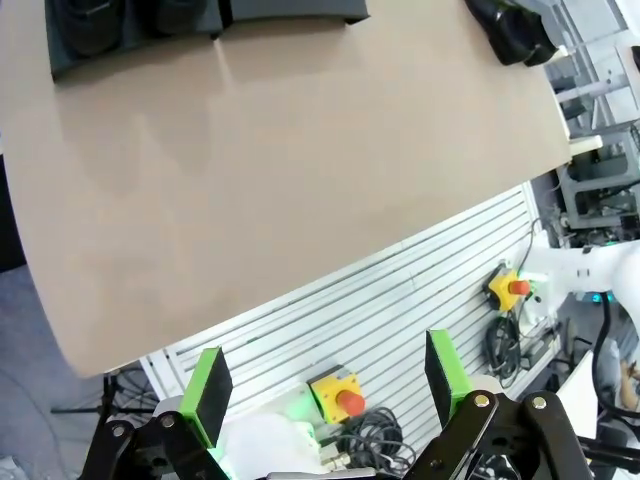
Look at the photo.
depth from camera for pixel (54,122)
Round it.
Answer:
approximately 0.34 m
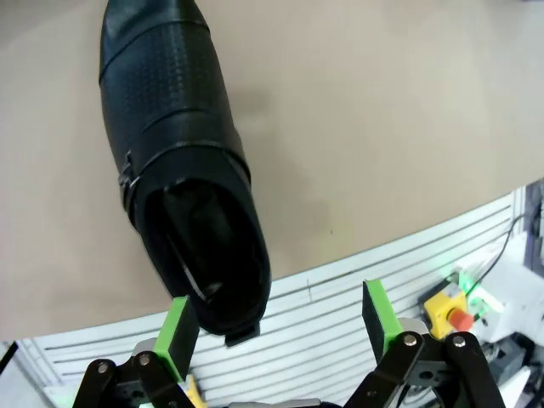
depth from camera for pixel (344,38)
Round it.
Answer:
approximately 0.24 m
